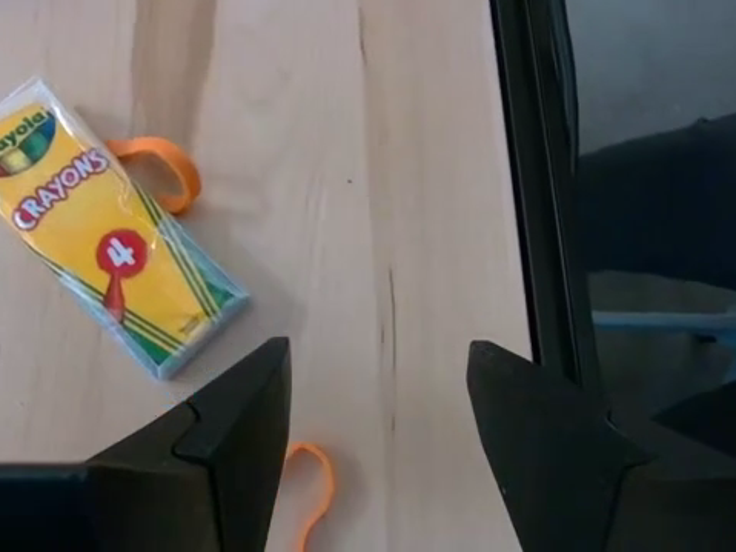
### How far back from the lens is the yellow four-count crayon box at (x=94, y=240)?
14.2 cm

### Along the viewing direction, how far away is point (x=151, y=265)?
14.4 cm

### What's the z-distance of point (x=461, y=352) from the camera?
16.7 cm

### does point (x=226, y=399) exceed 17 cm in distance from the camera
No

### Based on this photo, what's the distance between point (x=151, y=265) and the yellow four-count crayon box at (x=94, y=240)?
1.9 cm

